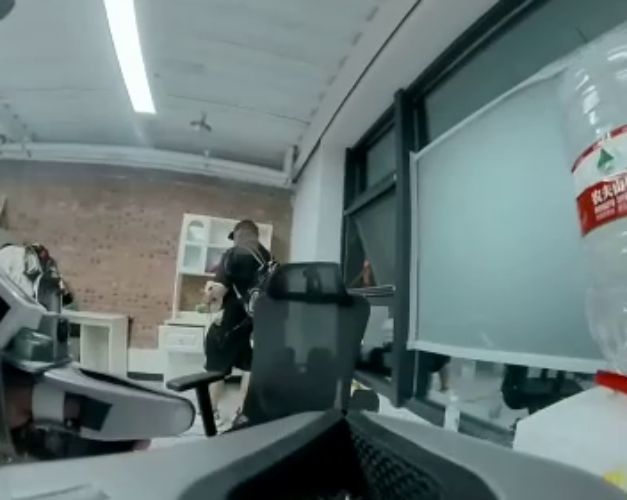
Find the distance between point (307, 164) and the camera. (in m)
Around 3.06 metres.
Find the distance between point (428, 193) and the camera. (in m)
Around 1.54 metres.
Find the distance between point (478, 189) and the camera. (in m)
Around 1.17 metres.
